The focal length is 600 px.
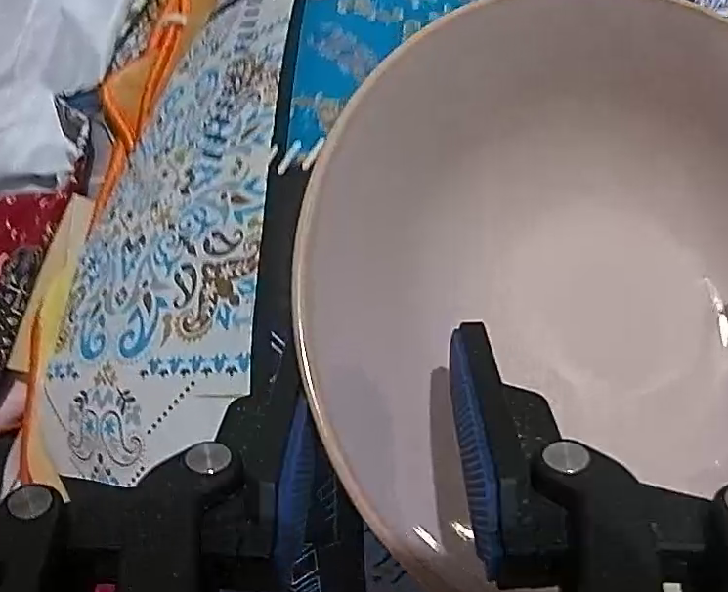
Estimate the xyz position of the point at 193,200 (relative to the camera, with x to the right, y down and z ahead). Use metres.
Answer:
(-0.071, -0.038, 0.241)

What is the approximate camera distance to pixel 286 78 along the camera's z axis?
0.809 ft

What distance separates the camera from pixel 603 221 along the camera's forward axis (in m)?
0.16

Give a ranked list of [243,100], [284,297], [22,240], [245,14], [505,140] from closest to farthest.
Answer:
[505,140] < [284,297] < [243,100] < [245,14] < [22,240]

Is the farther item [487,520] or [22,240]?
[22,240]

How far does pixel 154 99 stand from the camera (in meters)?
0.33

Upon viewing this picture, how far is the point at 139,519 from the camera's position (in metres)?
0.07

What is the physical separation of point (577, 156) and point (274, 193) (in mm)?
117

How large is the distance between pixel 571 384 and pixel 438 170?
0.07 metres

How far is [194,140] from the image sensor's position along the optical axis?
0.26 metres

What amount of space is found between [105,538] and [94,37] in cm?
47.7

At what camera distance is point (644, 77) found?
0.14m

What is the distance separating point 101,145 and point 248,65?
152 millimetres

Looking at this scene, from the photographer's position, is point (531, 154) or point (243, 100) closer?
point (531, 154)

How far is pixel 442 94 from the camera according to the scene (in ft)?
0.43

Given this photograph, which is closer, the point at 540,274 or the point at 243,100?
the point at 540,274

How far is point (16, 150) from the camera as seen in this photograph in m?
0.42

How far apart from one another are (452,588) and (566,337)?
0.08 m

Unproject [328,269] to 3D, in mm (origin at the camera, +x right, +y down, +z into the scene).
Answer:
(-7, -5, 112)

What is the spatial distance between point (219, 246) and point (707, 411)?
0.18 meters

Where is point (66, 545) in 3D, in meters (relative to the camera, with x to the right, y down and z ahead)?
(-0.040, 0.036, 0.070)

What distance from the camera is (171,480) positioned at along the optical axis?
7.8cm

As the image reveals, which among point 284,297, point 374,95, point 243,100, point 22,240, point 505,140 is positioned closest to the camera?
point 374,95
